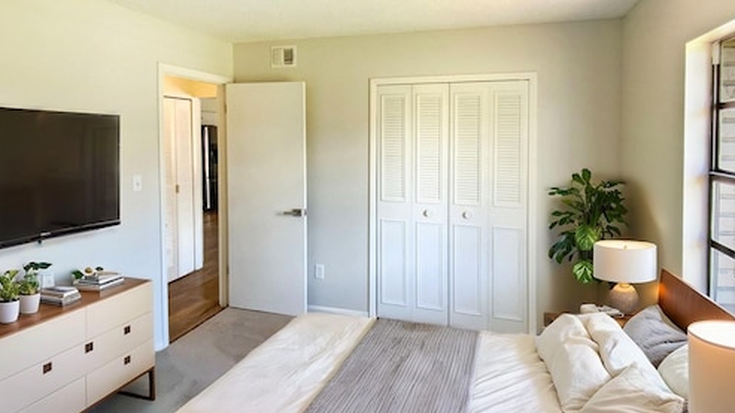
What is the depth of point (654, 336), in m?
2.43
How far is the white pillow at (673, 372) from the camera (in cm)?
196.4
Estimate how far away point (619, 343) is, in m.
2.27
